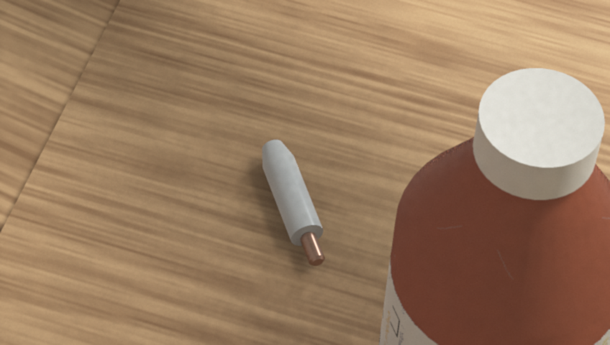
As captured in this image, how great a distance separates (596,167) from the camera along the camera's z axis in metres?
0.476

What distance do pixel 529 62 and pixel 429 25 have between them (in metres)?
0.039

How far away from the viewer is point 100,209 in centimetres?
62.7

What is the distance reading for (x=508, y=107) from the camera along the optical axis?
1.486 ft

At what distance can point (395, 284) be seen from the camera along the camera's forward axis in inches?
19.52

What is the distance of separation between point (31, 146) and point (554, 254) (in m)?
0.238

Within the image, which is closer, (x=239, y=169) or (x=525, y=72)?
(x=525, y=72)

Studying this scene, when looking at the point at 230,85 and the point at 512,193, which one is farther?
the point at 230,85

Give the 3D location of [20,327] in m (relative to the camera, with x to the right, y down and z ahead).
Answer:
(-0.090, 0.049, 0.599)

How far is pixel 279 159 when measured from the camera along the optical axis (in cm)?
62.8

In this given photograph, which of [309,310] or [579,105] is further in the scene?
[309,310]

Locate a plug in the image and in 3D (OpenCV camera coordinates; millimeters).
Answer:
(293,200), at (-4, 9, 618)

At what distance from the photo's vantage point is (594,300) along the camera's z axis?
0.474 m

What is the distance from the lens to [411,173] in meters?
0.640

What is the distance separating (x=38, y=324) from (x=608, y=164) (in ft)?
0.654

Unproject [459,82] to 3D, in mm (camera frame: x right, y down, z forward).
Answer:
(54, -32, 664)

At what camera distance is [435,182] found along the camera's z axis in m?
0.481

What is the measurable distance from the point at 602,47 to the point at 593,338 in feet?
0.695
